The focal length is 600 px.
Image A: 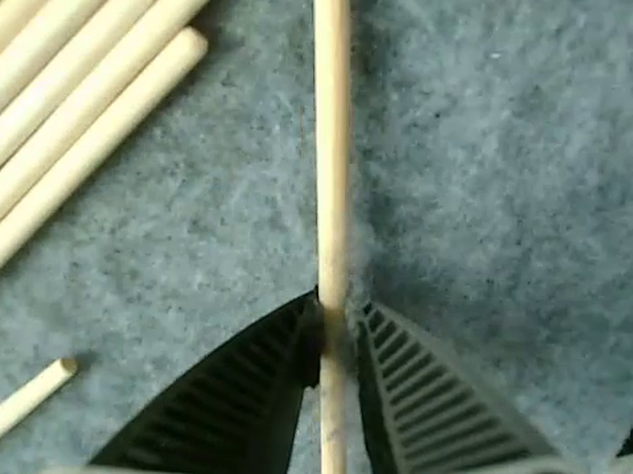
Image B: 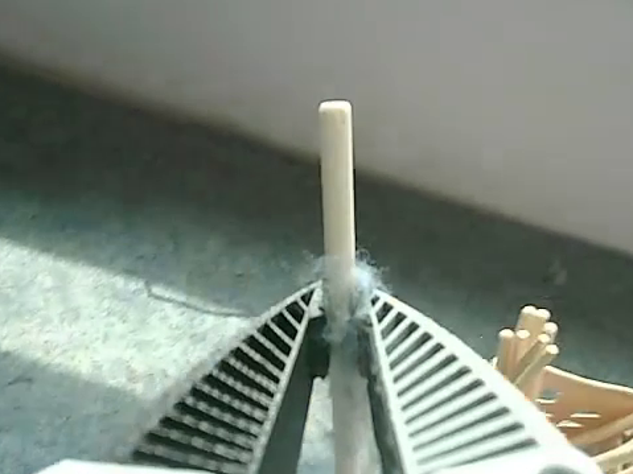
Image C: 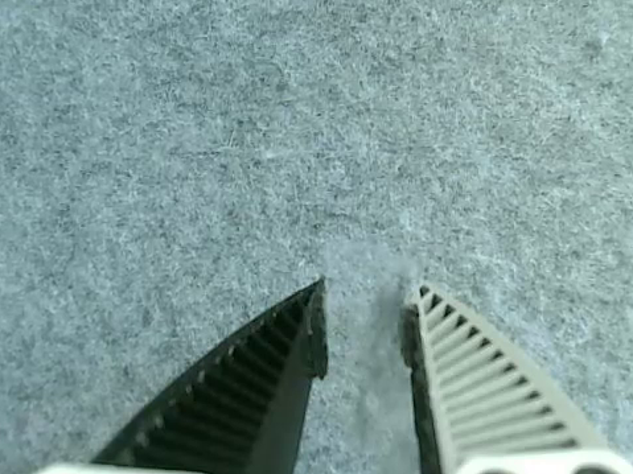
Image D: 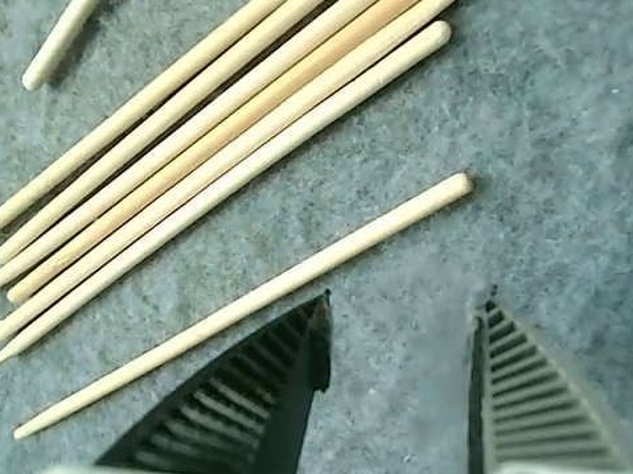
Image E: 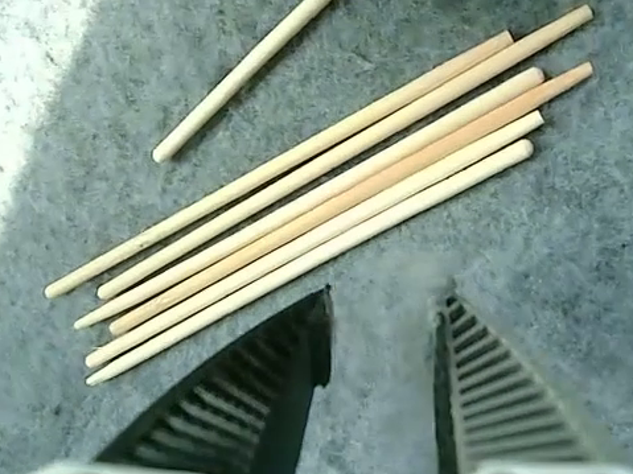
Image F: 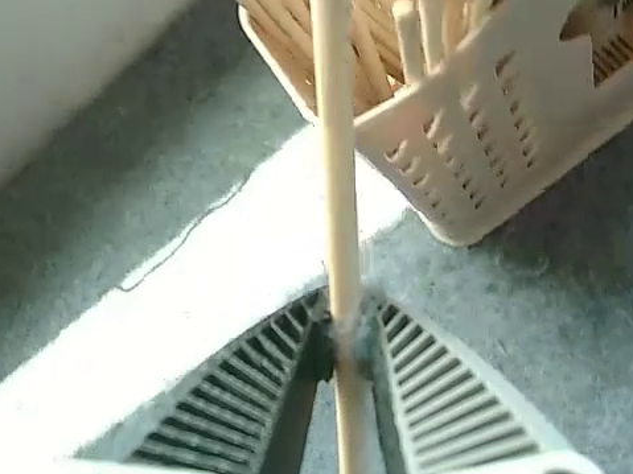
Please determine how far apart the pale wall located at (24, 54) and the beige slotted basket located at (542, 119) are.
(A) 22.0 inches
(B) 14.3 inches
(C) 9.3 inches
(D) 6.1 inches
B
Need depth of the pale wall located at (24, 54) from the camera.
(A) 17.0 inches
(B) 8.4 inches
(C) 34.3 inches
A
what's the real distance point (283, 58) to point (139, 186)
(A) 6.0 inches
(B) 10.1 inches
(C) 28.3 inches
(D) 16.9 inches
B
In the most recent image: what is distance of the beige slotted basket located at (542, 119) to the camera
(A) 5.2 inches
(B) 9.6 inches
B
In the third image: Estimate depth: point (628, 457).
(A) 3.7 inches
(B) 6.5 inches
B
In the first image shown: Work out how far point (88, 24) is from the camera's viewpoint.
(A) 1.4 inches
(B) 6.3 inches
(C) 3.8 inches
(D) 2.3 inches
C
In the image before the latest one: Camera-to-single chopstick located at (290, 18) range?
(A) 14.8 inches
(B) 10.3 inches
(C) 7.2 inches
C
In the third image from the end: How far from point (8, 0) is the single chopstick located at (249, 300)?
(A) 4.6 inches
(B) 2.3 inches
A
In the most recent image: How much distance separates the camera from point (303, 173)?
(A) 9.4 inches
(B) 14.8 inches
B
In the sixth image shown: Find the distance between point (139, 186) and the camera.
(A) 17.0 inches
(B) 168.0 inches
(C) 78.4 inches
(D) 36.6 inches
A
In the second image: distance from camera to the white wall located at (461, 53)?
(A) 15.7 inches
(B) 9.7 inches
A
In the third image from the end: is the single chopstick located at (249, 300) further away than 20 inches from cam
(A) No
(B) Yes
A
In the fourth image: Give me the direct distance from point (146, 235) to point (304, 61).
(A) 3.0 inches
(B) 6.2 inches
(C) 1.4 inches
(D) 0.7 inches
A
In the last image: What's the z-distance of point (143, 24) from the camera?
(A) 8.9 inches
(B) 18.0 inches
B
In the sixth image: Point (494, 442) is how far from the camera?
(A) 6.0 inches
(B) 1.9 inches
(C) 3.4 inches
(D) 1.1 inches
C
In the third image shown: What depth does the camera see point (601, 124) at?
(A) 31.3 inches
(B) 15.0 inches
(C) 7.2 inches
C
